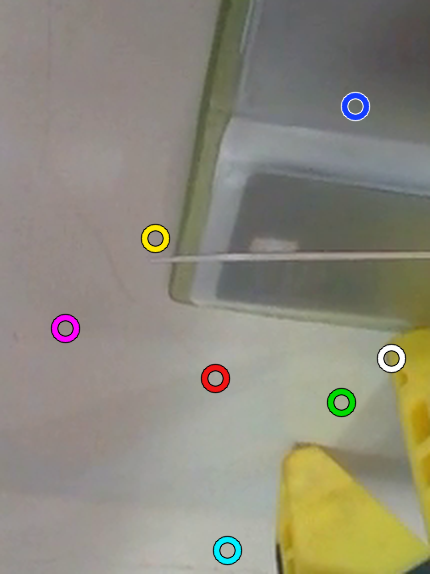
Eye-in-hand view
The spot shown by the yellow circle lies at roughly 0.204 metres from the camera.
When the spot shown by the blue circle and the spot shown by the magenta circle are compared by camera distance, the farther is the spot shown by the magenta circle.
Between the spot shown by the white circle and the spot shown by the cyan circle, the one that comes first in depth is the spot shown by the white circle.
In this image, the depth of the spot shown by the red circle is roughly 0.262 metres.
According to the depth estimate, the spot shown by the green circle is 0.271 metres from the camera.
